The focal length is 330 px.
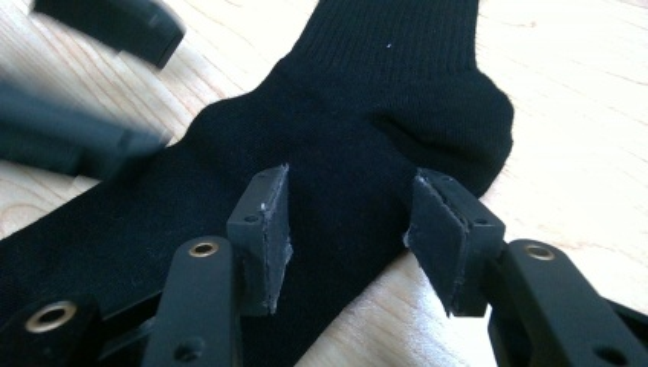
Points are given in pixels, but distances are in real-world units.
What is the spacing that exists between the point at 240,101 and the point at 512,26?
144 millimetres

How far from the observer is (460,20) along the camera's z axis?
0.153m

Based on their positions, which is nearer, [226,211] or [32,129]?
[32,129]

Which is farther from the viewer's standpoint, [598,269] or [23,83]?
[23,83]

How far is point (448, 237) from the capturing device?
74 millimetres

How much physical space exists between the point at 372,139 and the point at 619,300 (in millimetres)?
93

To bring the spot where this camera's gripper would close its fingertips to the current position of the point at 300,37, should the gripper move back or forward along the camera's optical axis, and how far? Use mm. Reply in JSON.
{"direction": "forward", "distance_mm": 37}

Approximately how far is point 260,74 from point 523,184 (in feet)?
0.379

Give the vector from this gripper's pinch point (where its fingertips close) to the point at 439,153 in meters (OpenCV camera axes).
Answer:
(0.030, -0.017, 0.000)

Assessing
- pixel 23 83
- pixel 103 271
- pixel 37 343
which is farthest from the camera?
pixel 23 83

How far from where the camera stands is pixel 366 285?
0.093 metres

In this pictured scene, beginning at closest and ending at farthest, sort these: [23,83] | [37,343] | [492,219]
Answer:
1. [37,343]
2. [492,219]
3. [23,83]

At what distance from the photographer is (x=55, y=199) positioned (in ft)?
0.380

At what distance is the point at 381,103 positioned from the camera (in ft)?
0.405

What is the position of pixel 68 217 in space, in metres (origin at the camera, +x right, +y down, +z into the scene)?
(-0.074, 0.010, 0.096)

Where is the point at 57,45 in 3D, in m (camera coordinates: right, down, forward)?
(-0.124, -0.064, 0.154)

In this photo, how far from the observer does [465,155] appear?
110 mm

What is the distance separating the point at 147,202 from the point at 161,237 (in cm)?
1.3

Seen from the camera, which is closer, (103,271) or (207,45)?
(103,271)

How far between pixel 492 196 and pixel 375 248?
0.048 m

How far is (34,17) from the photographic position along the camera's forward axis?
0.534 feet

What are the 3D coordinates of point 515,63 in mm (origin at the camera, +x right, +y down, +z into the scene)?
(90, -56, 155)

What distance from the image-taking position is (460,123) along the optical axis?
0.373ft

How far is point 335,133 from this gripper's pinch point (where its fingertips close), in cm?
2.4

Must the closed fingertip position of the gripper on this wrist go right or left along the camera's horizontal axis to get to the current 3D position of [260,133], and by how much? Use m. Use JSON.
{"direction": "left", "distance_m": 0.030}

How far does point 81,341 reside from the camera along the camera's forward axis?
0.049m

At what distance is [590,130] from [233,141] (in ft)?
0.470
